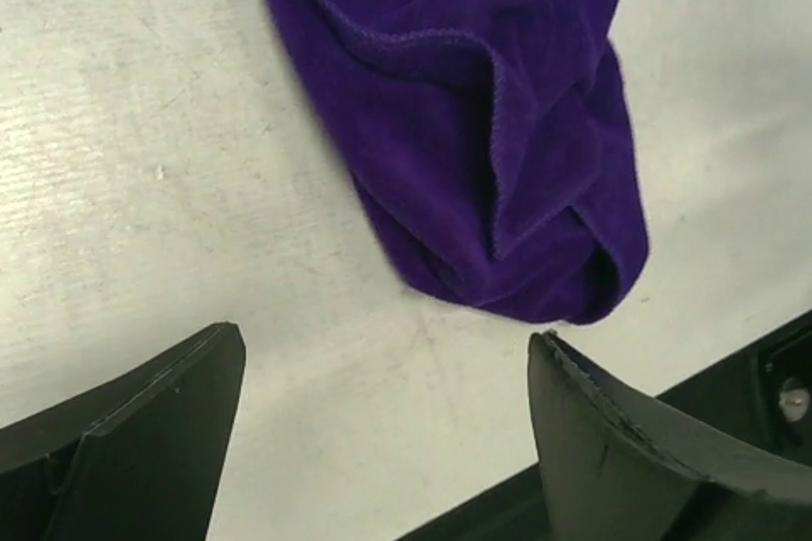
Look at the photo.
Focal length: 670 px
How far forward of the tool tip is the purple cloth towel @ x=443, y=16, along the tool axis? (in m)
0.159 meters
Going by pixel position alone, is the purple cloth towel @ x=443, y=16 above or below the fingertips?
above
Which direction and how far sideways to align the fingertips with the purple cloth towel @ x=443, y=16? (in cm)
right: 1.8 centimeters
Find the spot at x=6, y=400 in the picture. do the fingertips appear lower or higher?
higher
